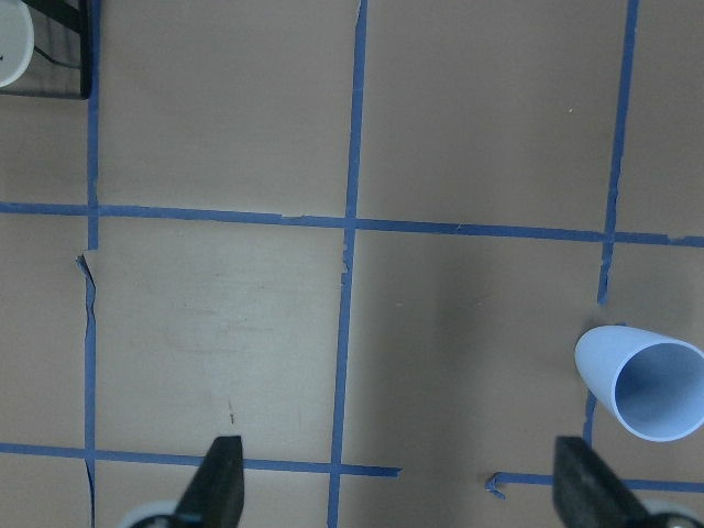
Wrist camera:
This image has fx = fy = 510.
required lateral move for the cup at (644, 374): right
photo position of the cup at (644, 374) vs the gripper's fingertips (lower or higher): higher
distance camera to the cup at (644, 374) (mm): 460
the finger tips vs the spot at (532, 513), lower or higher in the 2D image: higher
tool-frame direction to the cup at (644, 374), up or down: down
